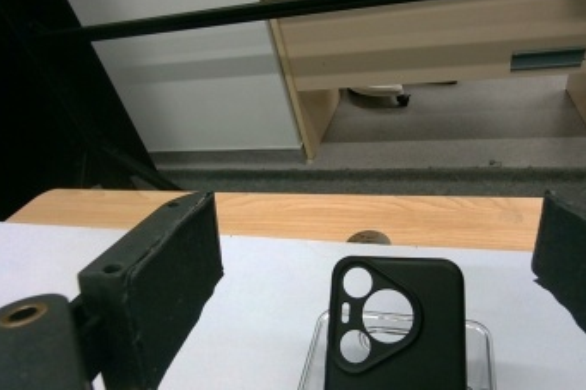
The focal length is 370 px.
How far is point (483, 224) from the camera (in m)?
0.388
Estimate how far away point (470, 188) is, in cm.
136.8
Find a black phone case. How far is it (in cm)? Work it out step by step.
Pixel: (420, 363)
Endpoints: (330, 322), (463, 322)
Size in pixels = 463 - 330 = 133 px
Physical size ≈ 7.4 cm
Distance from the camera = focal length × physical size / size in pixels = 370 × 7.4 / 133 = 20.6 cm
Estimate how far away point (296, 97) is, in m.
1.483
